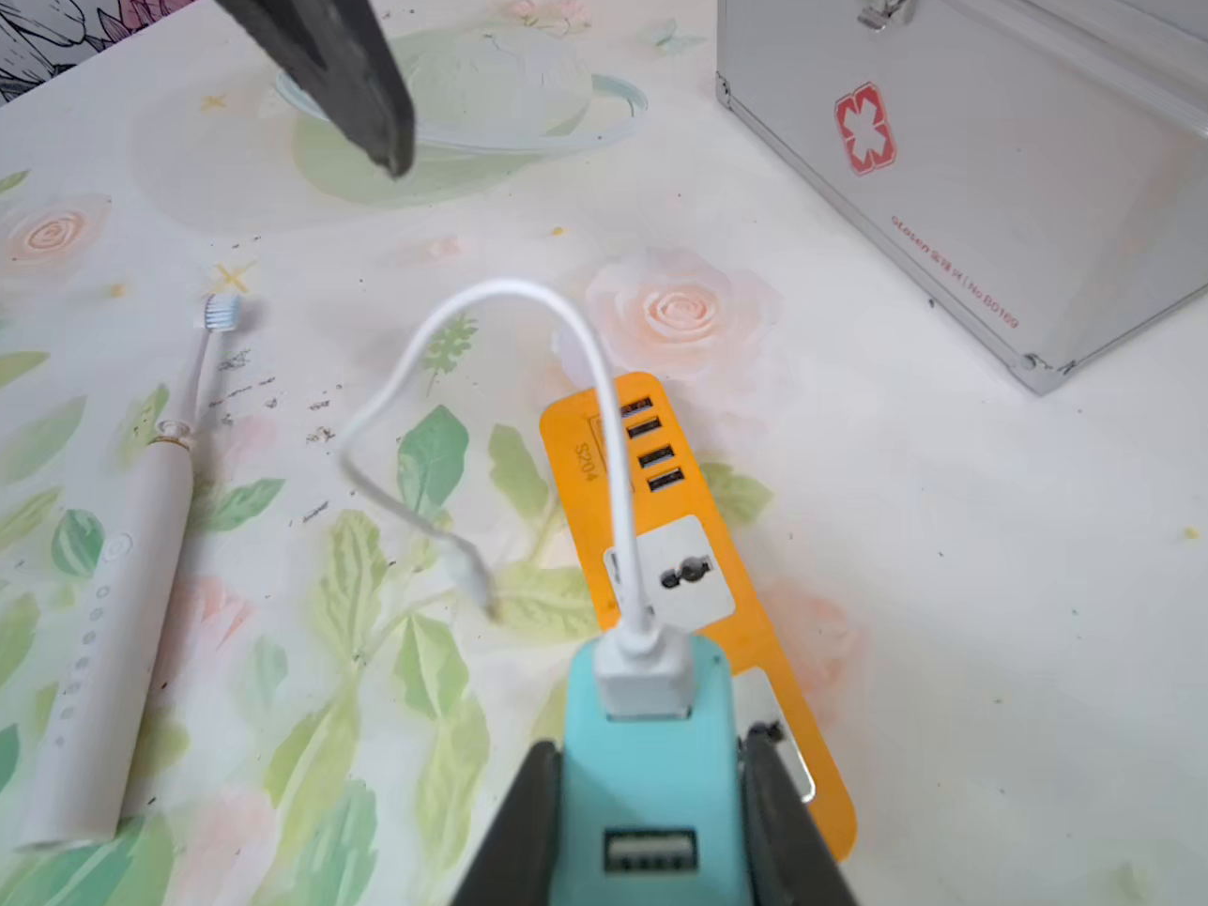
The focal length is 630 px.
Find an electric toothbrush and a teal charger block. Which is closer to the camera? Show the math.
Electric toothbrush: at (87, 746), depth ≈ 20.2 cm
Teal charger block: at (650, 864), depth ≈ 7.2 cm
Depths: 7.2 < 20.2
Answer: teal charger block
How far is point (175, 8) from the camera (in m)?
0.564
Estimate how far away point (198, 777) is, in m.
0.208
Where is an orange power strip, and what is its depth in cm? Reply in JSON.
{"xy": [695, 575], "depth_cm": 19.7}
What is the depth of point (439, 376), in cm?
28.9
